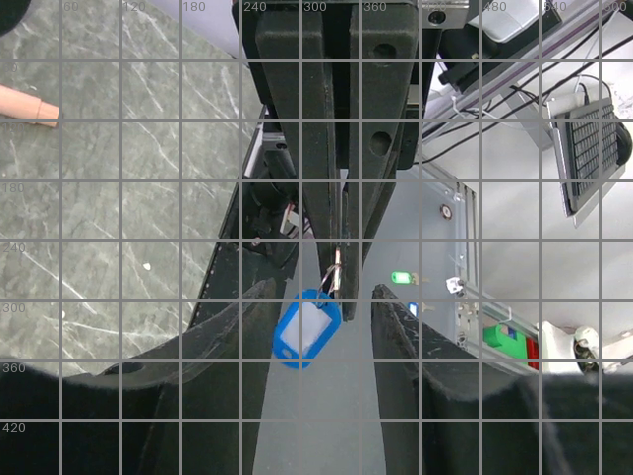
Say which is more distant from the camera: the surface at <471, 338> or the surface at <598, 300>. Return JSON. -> {"answer": "surface at <598, 300>"}
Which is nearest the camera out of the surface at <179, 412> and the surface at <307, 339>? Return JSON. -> {"answer": "surface at <179, 412>"}
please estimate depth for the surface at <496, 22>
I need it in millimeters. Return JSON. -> {"answer_mm": 403}
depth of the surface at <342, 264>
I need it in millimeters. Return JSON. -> {"answer_mm": 180}
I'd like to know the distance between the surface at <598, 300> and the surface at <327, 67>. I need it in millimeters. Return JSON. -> {"answer_mm": 1984}
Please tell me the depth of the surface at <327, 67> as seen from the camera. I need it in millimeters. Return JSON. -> {"answer_mm": 146}
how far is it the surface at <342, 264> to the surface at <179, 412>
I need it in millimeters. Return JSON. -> {"answer_mm": 122}
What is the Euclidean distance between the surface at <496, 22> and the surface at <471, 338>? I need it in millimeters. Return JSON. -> {"answer_mm": 624}
